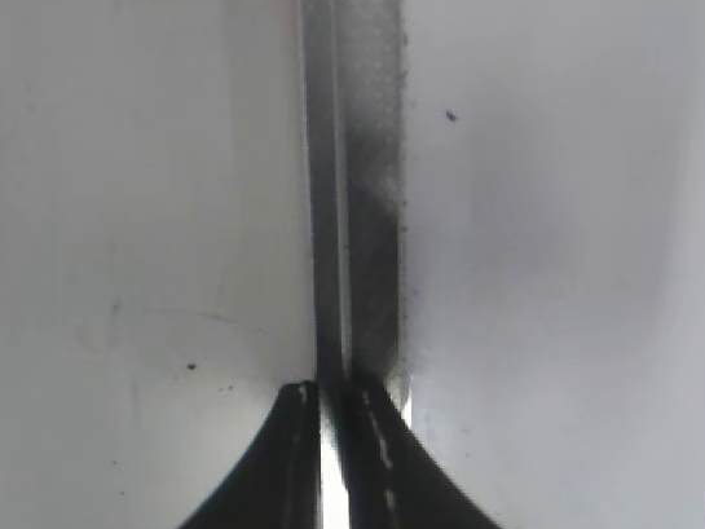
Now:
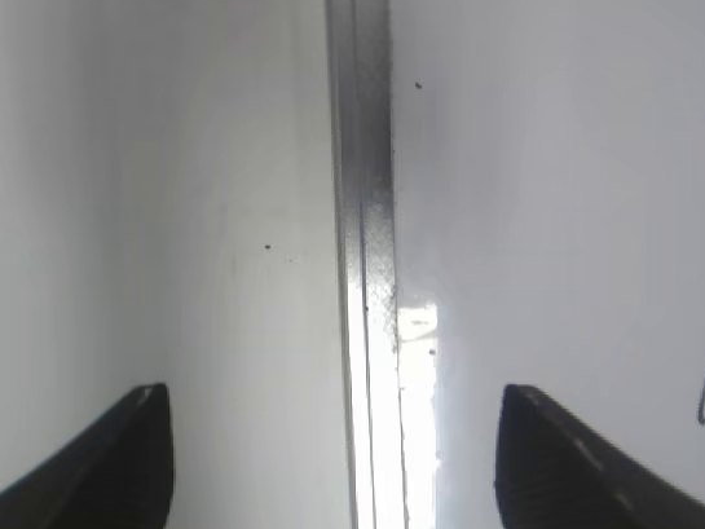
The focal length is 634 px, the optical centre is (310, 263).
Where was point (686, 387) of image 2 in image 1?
out of view
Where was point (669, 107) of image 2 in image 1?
out of view
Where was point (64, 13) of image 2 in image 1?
out of view
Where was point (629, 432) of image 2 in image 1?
out of view
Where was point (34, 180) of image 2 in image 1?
out of view
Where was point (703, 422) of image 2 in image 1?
out of view
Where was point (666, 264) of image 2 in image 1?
out of view
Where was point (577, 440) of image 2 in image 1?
on the gripper
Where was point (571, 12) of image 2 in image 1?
out of view
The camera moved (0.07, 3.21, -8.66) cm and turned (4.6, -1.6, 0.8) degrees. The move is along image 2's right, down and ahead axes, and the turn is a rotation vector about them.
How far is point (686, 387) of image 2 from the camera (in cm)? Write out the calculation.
Same point in image 1: out of view, so can't triangulate
Estimated depth: about 21.4 cm
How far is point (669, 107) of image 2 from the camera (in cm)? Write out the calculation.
Same point in image 1: out of view, so can't triangulate
Estimated depth: about 19.7 cm
